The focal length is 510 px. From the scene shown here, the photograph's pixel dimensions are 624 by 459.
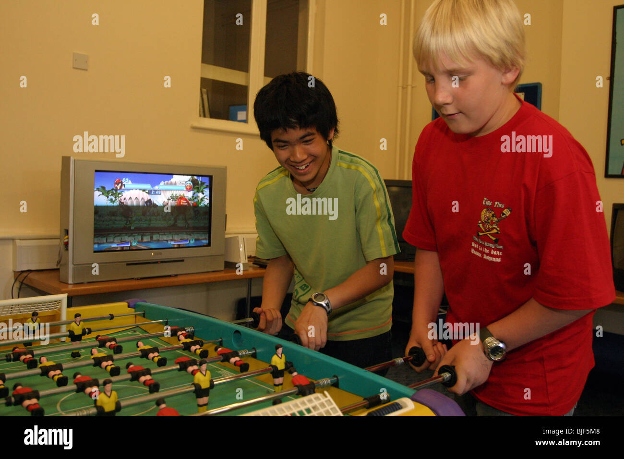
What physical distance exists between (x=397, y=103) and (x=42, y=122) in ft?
9.58

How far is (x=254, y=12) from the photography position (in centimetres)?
376

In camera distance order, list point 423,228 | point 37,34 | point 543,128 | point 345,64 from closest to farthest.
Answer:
point 543,128 → point 423,228 → point 37,34 → point 345,64

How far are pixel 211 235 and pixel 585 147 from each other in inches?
97.4

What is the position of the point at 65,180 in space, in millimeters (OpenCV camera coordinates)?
(-1237, -245, 2541)

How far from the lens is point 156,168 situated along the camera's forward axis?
2.81 m

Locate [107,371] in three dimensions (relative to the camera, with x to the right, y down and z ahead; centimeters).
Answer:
(-50, 35, 124)

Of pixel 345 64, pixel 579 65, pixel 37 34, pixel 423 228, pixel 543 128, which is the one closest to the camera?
pixel 543 128

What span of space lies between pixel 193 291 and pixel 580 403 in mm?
2521

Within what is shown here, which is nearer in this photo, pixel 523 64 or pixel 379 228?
pixel 523 64

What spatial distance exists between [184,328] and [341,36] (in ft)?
11.3

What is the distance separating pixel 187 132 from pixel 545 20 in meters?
2.69

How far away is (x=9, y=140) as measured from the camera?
8.78 feet

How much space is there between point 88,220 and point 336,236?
5.22 ft

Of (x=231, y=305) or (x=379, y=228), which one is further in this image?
(x=231, y=305)

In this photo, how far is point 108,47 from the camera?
3.00 metres

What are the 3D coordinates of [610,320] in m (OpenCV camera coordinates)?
(1.95, 0.59, 3.31)

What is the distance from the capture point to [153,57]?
3.20 meters

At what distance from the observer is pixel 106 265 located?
264 cm

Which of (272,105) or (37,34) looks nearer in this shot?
(272,105)

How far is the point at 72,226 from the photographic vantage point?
8.28 ft

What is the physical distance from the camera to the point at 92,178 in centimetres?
257

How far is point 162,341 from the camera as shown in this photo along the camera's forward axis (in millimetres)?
1518
